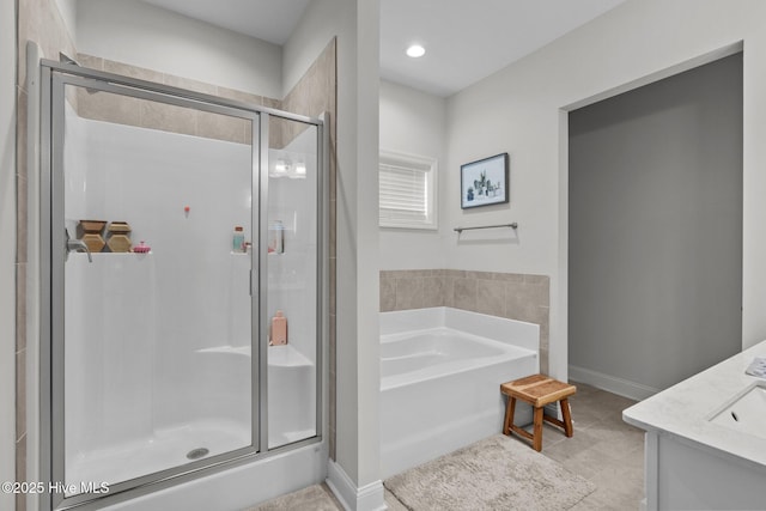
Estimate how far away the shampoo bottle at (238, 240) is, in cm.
195.8
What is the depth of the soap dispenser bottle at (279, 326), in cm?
188.2
